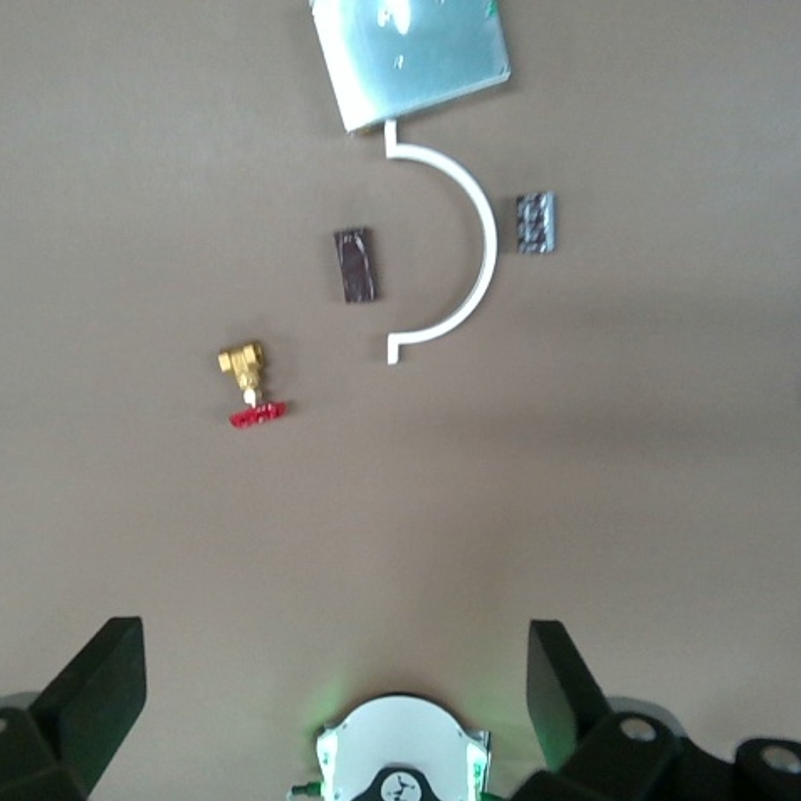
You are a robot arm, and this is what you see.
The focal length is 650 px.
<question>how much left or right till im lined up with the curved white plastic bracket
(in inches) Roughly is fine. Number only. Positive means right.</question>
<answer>2</answer>
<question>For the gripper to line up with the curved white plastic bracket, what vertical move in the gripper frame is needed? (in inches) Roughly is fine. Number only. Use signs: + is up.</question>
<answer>9</answer>
